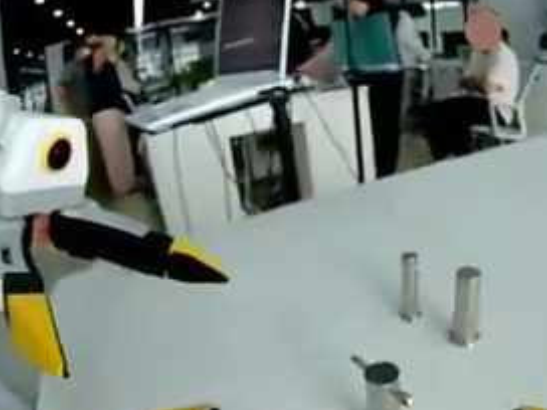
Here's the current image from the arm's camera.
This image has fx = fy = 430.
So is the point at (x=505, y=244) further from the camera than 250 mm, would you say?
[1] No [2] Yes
[2] Yes
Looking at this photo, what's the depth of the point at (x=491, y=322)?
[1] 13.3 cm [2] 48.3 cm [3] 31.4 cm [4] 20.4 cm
[3] 31.4 cm
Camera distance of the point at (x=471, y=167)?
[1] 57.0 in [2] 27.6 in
[2] 27.6 in
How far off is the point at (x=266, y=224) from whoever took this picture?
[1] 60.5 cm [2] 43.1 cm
[1] 60.5 cm
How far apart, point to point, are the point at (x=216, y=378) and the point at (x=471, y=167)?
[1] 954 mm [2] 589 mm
[2] 589 mm
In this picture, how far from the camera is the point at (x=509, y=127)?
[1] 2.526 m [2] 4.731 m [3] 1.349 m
[1] 2.526 m
